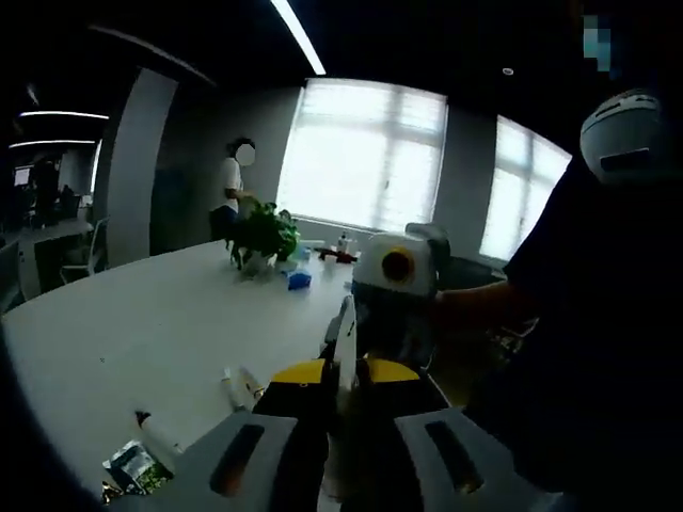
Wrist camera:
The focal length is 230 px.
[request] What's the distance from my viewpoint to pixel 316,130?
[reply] around 236.6 centimeters
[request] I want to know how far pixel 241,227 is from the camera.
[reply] around 96.5 centimeters
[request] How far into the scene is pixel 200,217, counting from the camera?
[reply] around 269.7 centimeters
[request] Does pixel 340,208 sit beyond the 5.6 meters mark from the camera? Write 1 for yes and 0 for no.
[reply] 0
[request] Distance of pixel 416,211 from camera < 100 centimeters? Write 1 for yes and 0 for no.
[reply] 0
